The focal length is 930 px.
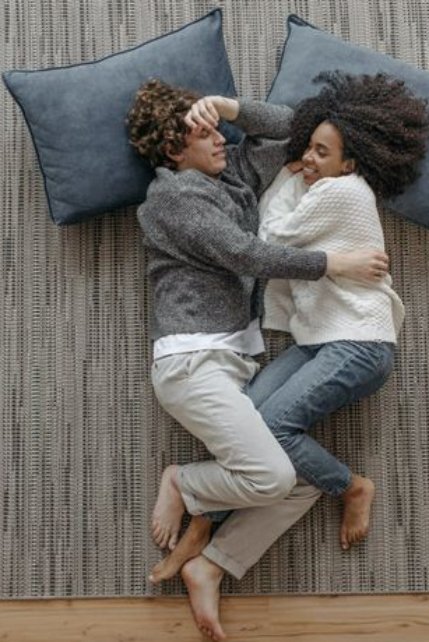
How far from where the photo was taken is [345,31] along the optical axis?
214 centimetres

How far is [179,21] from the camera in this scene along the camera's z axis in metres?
2.12

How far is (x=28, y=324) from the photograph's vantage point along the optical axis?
2.04m

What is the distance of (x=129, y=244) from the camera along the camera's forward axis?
207cm

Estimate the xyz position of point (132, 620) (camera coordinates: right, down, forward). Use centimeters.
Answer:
(-18, 65, 200)

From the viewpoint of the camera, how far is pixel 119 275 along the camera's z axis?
6.77 ft

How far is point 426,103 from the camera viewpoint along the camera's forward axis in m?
2.01

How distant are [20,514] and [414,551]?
2.84 ft

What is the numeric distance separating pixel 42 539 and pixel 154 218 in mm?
737

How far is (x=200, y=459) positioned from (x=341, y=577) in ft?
1.31

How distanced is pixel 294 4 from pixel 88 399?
1020 mm

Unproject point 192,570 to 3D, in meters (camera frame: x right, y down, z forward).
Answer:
(-0.05, 0.53, 1.99)

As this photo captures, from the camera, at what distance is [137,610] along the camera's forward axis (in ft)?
6.58

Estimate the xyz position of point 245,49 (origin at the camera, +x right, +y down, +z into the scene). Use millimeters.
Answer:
(70, -622, 2118)

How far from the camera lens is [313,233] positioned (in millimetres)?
1935

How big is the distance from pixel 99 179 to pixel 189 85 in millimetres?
280

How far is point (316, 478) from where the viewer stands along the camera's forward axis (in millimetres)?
1958

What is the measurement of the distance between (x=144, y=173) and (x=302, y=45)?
1.49 ft
